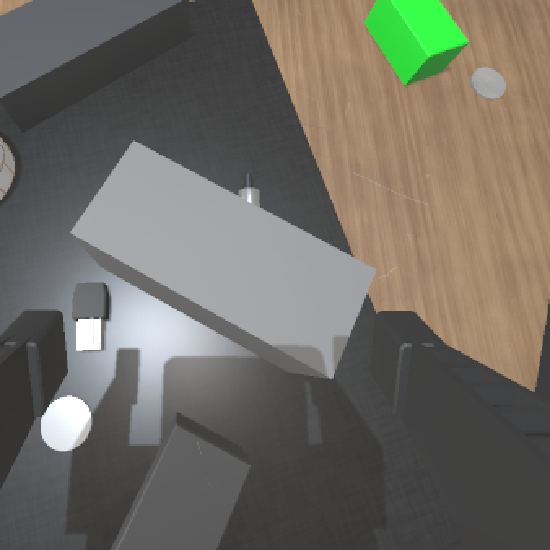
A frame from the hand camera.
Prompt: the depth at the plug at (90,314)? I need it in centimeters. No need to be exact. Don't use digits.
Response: Twenty-one centimetres

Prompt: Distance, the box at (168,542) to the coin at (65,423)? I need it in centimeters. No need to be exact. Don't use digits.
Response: Seven centimetres

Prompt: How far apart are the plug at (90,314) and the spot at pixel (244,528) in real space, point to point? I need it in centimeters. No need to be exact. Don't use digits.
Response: Twelve centimetres

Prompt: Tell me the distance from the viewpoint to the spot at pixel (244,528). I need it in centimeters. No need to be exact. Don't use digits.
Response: Twenty-three centimetres

